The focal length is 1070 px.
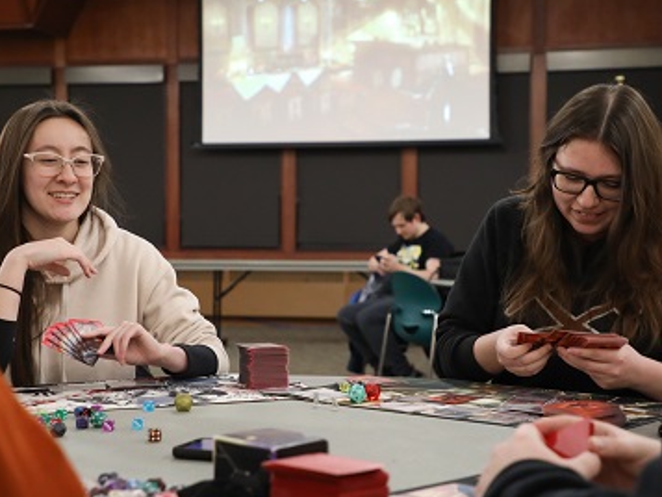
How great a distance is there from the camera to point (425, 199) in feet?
33.3

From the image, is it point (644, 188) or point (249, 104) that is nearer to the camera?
point (644, 188)

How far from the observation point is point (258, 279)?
416 inches

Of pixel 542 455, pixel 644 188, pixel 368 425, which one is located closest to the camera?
pixel 542 455

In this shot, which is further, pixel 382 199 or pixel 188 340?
pixel 382 199

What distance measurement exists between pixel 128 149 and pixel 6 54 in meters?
1.69

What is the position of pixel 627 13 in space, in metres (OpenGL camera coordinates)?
(2.68, 2.12, -9.65)

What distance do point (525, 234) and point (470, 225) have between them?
289 inches

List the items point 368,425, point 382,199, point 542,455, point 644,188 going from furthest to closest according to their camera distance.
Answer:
point 382,199 > point 644,188 > point 368,425 > point 542,455

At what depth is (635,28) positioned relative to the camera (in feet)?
31.6

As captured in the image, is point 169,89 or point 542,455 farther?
point 169,89

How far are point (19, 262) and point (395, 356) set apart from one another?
4279 millimetres

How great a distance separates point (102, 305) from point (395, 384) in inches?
32.3

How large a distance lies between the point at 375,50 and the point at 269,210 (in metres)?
1.86

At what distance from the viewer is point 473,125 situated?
9.81 metres

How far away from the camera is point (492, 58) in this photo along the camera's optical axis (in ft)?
31.9

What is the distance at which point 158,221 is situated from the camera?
35.6 ft

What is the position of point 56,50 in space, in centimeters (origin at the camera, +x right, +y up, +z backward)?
(-281, 202, -1110)

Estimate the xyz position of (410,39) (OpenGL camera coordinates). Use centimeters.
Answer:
(73, 192, -990)

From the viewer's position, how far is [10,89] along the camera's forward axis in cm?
1127

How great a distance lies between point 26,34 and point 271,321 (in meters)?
3.89

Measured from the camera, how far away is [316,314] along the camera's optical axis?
34.2ft

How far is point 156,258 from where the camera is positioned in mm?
2986
